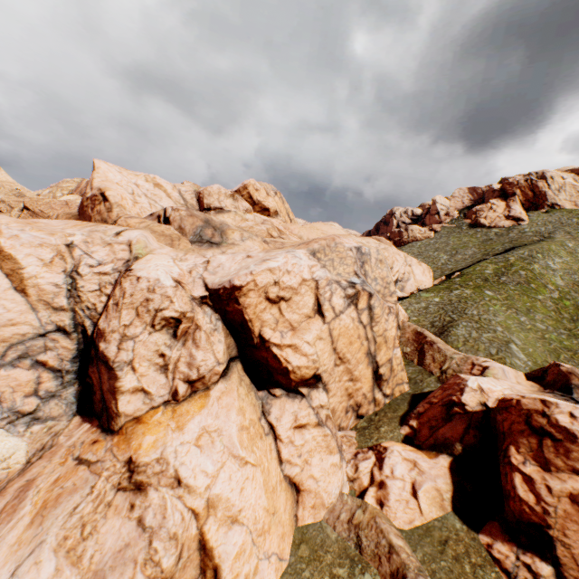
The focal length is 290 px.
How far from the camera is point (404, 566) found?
13.8m

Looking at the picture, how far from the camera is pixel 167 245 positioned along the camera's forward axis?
27.2 metres

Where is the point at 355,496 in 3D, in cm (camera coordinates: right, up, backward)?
(422, -1312, -1838)

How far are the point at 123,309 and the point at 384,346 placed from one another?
2060 cm

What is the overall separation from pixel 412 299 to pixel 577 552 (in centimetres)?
3251

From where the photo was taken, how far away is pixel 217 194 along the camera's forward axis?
41.8m

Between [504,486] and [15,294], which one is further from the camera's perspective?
[15,294]

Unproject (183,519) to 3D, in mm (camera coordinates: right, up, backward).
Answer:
(-4816, -10432, -13117)

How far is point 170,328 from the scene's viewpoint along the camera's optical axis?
18422 mm

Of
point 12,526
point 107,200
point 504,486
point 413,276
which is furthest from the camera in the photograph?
point 413,276

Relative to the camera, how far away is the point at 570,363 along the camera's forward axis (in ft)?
98.2

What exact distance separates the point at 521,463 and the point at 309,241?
21.8 metres

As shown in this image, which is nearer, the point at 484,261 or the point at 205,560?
the point at 205,560

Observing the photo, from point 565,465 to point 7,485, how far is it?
29.4 meters

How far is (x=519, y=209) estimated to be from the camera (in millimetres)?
74062

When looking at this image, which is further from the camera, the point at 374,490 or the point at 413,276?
the point at 413,276

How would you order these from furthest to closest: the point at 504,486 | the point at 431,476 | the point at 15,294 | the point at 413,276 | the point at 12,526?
the point at 413,276 → the point at 15,294 → the point at 431,476 → the point at 504,486 → the point at 12,526

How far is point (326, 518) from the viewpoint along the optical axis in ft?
55.8

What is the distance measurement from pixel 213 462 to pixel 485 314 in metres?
36.0

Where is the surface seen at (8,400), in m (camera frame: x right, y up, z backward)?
(-18.25, -7.20, -18.81)

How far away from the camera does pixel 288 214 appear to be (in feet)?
169

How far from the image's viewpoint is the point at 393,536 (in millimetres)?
15180

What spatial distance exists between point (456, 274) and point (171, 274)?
1841 inches
